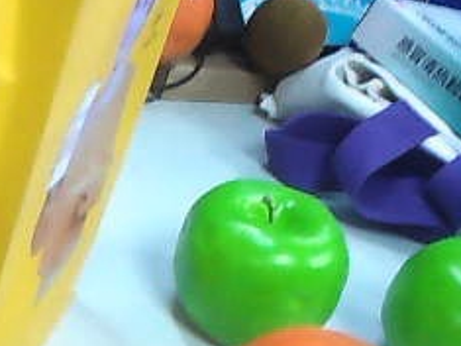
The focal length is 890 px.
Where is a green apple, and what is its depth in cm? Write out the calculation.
Location: (261, 248)
Edges: (177, 280), (341, 233)
Size in the image = sqrt((341 - 177)**2 + (280 - 233)**2) = 171 px
Actual size ~ 7.8 cm
Distance = focal length * actual size / size in the image = 890 * 7.8 / 171 = 40.6 cm
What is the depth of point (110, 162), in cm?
33.4
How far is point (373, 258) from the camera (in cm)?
54.4
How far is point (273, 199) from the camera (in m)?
0.415
